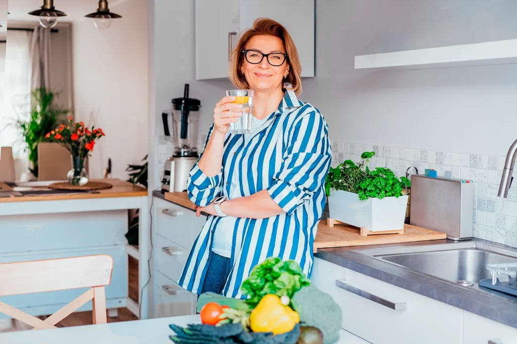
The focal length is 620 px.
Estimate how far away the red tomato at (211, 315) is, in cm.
103.2
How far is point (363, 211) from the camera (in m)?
2.211
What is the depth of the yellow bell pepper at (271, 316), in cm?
96.1
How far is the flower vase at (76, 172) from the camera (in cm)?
410.9
